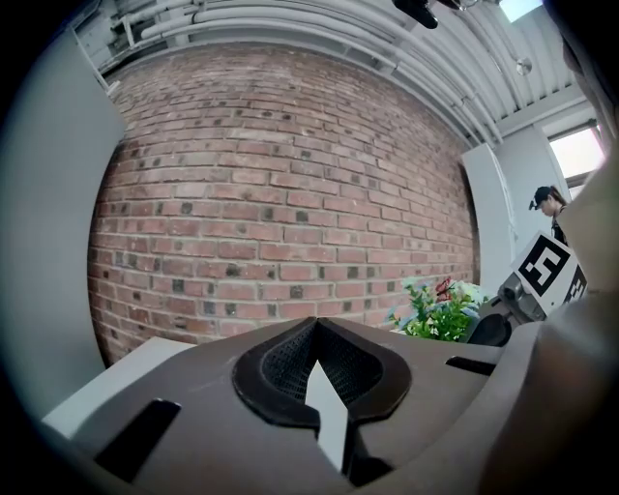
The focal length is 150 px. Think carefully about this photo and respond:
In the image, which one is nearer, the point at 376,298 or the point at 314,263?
the point at 314,263

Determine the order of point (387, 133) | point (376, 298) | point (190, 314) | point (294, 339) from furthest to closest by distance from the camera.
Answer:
point (387, 133) → point (376, 298) → point (190, 314) → point (294, 339)

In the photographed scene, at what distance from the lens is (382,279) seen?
0.512 m

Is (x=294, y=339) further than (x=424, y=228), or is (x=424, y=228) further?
(x=424, y=228)

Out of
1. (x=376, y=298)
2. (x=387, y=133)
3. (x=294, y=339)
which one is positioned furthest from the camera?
(x=387, y=133)

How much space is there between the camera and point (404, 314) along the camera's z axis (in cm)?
53.5

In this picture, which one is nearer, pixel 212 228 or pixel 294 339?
pixel 294 339

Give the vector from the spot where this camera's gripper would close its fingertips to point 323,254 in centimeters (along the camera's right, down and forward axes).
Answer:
(2.7, -2.9, 34.6)

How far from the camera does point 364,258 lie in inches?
19.51

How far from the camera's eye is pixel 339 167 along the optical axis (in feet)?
1.631

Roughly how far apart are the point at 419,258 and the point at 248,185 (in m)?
0.742

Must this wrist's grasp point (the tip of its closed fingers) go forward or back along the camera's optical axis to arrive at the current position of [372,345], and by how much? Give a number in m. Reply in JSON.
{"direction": "back", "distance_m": 0.050}

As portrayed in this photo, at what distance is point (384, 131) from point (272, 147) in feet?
1.912

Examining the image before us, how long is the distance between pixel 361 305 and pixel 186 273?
22.39 inches

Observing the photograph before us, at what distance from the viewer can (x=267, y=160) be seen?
1.400 ft

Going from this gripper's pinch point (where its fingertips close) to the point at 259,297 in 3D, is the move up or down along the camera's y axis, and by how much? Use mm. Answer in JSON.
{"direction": "down", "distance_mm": 92}

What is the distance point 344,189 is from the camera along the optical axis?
494 mm

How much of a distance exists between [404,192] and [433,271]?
1.357 ft

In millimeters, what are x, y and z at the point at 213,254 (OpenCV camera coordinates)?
(-281, 22, 369)

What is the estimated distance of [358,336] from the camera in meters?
0.072

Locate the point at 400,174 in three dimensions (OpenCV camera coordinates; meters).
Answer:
(0.415, -0.341, 0.585)

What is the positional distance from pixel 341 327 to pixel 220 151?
575 mm

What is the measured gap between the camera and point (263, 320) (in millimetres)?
392

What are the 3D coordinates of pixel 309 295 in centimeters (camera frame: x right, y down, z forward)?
(-0.7, 14.9, 43.5)

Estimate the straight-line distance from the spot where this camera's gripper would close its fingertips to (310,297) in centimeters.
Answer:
34.1

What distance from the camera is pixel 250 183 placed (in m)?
0.410

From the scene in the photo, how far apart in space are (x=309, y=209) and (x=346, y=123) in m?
0.466
